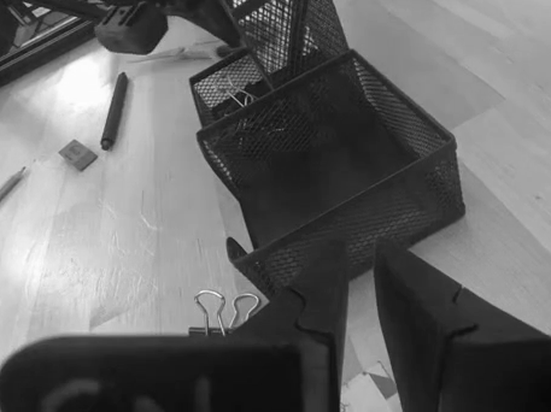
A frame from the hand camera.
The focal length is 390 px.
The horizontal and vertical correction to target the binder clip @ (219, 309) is 68 millimetres left and 73 millimetres down.
